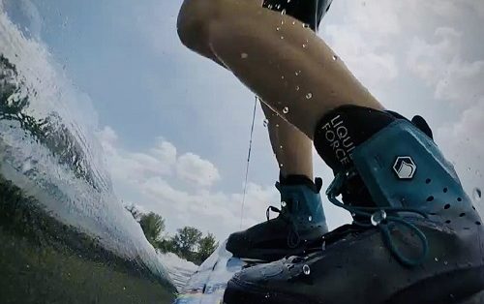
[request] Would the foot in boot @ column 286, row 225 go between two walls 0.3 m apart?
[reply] yep
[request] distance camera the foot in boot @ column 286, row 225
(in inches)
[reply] It's roughly 85.3 in from the lens.
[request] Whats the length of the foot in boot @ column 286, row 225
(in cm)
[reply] Roughly 27.8 cm.
